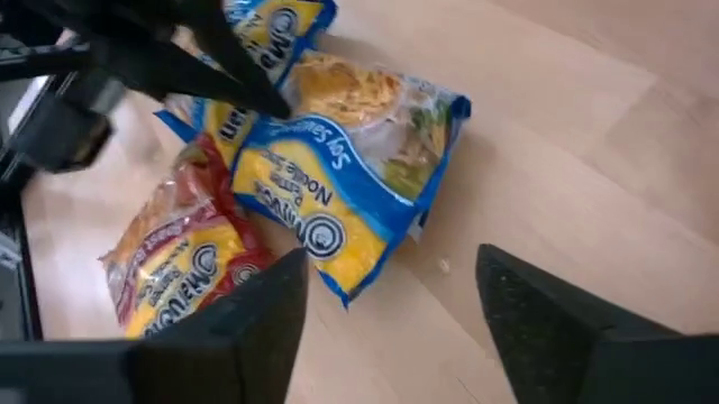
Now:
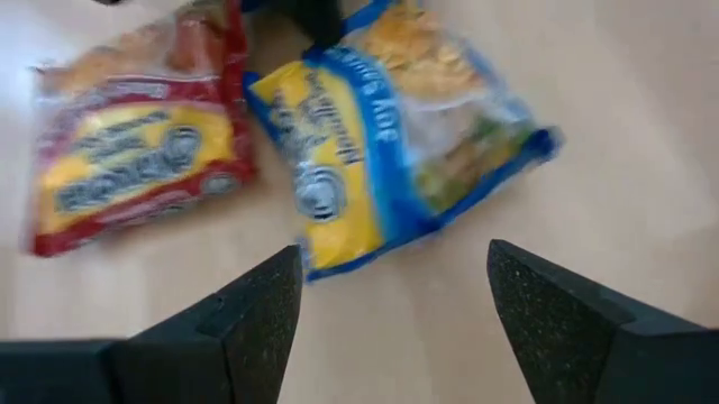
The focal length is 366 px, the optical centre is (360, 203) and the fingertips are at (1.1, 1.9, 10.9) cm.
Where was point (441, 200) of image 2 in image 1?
[413, 186]
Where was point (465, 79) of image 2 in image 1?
[386, 85]
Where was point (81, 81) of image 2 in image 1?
[127, 249]
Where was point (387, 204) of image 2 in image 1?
[373, 214]
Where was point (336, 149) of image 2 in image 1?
[313, 195]
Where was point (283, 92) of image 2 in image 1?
[257, 175]
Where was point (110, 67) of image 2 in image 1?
[143, 229]
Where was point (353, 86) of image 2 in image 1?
[307, 142]
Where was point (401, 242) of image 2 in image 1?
[400, 238]
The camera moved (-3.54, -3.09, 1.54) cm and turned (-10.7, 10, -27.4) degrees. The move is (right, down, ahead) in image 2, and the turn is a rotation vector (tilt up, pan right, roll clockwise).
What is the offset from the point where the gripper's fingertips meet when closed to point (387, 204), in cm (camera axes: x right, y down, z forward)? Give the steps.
Match in image 1: (373, 214)
Lens distortion: small
Corrected for the turn = (373, 214) rotated by (10.7, -10, 27.4) degrees = (321, 137)
Shift in y = 137 - 204 = -67 px
Pixels from centre = 137 - 203 = -66 px
Depth = (focal length * move down - pixels from centre * move ahead) / shift = (366 * (-3.09) - (-66) * 1.54) / (-67) = (-1130.94 - (-101.64)) / (-67) = -1029.3 / (-67) = 15.4 cm
Right of the camera = (x - centre x) * depth / focal length = (387 - 360) * 15.4 / 366 = 1.1 cm
Down from the camera = (y - centre y) * depth / focal length = (204 - 203) * 15.4 / 366 = 0.0 cm
Offset = (right, down, depth) - fingertips = (1.1, 0.0, 15.4) - (1.1, 1.9, 10.9) = (0.0, -1.9, 4.5) cm
Would closing now pinch that exact spot? no
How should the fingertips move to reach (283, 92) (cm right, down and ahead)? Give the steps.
Match in image 1: (257, 175)
Lens distortion: small
Corrected for the turn = (257, 175) rotated by (10.7, -10, 27.4) degrees = (225, 37)
Shift in x = 225 - 283 = -58 px
Pixels from centre = 225 - 360 = -135 px
Depth = (focal length * move right - pixels from centre * move ahead) / shift = (366 * (-3.54) - (-135) * 1.54) / (-58) = (-1295.64 - (-207.9)) / (-58) = -1087.74 / (-58) = 18.8 cm
Right of the camera = (x - centre x) * depth / focal length = (283 - 360) * 18.8 / 366 = -4.0 cm
Down from the camera = (y - centre y) * depth / focal length = (92 - 203) * 18.8 / 366 = -5.7 cm
Offset = (right, down, depth) - fingertips = (-4.0, -5.7, 18.8) - (1.1, 1.9, 10.9) = (-5.1, -7.6, 7.9) cm
Would closing now pinch that exact spot? no
